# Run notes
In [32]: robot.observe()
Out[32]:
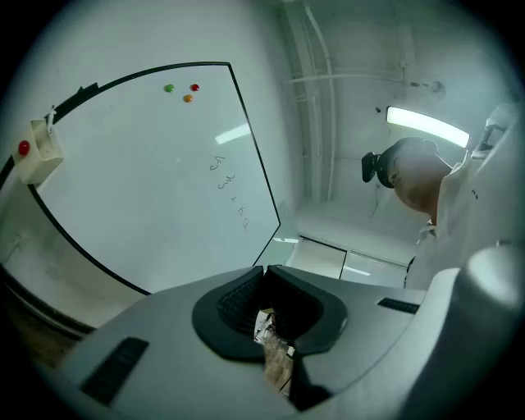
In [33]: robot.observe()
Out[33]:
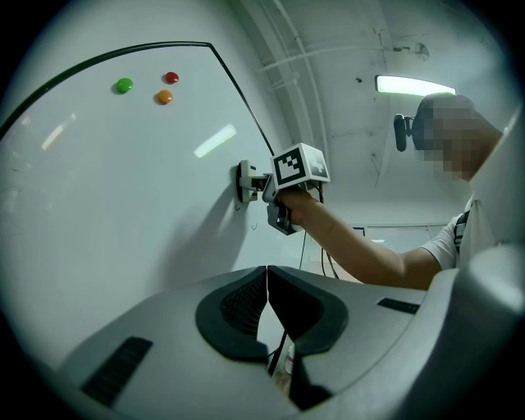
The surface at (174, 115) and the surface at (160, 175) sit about 0.12 metres from each other.
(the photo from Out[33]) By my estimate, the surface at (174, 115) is 0.18 metres from the camera.
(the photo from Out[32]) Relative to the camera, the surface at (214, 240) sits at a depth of 0.58 metres.
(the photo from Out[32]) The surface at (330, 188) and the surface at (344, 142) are 0.98 metres apart.
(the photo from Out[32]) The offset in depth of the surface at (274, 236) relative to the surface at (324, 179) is -0.91 metres.
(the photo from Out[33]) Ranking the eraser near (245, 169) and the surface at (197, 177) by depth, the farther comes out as the eraser near (245, 169).
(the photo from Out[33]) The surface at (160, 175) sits 0.17 metres from the camera.
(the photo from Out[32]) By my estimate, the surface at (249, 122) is 0.61 metres from the camera.
